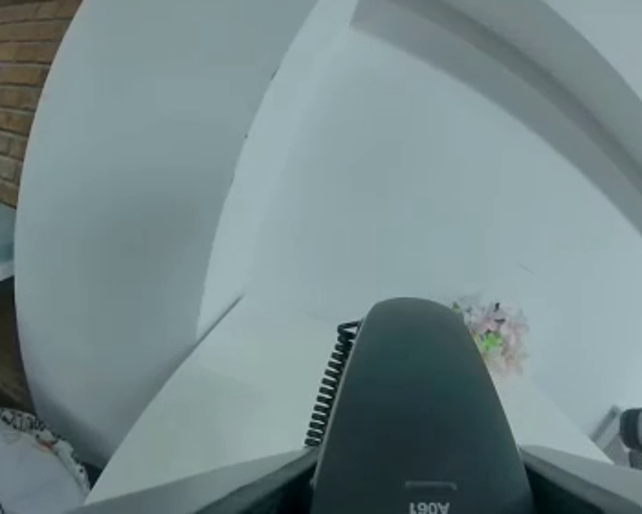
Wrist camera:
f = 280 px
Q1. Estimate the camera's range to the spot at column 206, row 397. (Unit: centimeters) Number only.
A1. 27.9

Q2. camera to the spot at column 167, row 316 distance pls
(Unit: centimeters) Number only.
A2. 39.5

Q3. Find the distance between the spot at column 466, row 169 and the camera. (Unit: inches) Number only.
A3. 20.5

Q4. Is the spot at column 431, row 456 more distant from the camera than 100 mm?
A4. Nope

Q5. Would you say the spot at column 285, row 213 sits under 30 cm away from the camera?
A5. Nope

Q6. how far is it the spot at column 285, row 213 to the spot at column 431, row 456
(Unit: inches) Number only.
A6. 20.8

